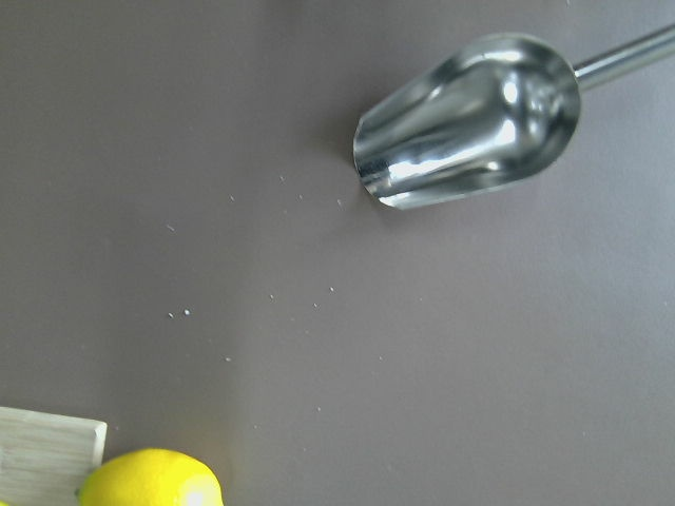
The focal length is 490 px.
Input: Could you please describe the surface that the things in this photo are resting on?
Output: They are resting on a plain, dark greyish-brown surface with a few tiny pale specks scattered on it.
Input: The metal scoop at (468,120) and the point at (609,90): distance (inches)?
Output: 5.0
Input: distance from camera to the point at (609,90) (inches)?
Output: 14.4
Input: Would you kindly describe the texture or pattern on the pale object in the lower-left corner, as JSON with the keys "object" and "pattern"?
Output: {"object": "pale object in the lower-left corner", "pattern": "wood grain"}
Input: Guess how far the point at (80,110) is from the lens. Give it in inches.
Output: 13.3
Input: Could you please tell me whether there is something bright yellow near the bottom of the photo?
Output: Yes, there is a bright yellow, rounded object near the bottom left.
